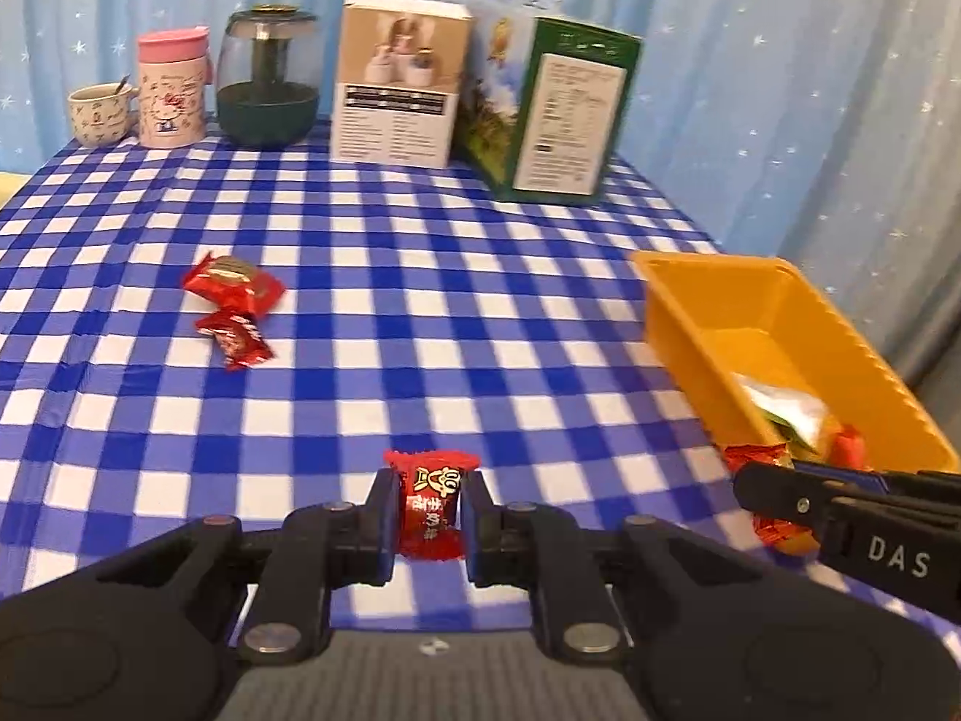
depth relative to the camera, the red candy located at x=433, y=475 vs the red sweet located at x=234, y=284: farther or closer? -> closer
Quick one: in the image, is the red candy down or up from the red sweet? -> down
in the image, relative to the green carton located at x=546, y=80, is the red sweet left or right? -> left
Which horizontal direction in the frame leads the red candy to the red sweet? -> left
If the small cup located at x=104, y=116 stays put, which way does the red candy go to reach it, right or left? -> left
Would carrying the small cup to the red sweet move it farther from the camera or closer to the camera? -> closer
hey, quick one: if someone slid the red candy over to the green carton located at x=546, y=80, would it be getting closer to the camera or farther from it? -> farther
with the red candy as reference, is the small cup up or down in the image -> up
